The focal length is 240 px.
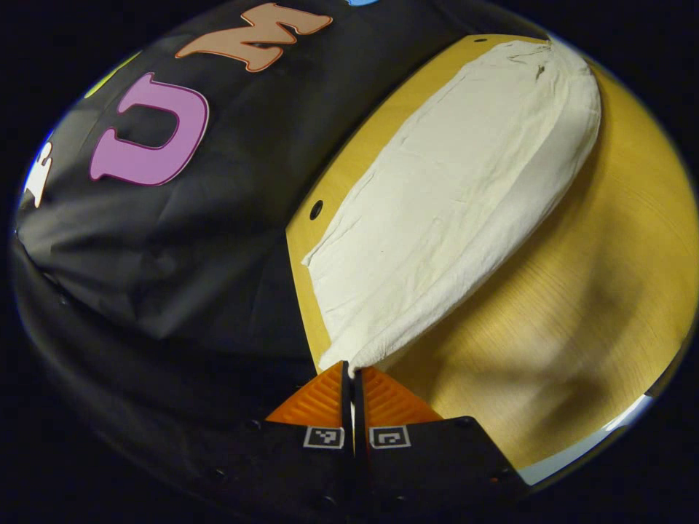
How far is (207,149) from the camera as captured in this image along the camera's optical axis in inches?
14.93

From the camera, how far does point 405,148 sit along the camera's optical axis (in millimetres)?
312

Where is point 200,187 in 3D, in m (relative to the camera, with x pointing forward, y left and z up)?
(0.421, 0.334, 0.191)

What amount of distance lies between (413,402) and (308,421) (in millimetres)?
49

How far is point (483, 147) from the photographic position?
196 mm

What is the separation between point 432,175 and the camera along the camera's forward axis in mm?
252

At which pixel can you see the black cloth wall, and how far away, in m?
[196,240], 0.480 m

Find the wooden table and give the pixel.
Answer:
[589, 291]

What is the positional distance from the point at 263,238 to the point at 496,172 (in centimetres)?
55.5

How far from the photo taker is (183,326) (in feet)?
1.71

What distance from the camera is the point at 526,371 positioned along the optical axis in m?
0.11

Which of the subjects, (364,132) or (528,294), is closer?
(528,294)

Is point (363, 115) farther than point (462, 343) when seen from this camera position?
Yes

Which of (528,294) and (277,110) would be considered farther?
(277,110)

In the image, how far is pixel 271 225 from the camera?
585 mm

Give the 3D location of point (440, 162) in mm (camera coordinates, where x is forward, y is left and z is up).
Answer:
(247, -110, 139)

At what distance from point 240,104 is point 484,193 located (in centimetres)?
50.4

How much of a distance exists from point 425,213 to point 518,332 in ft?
0.56

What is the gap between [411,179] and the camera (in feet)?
0.92
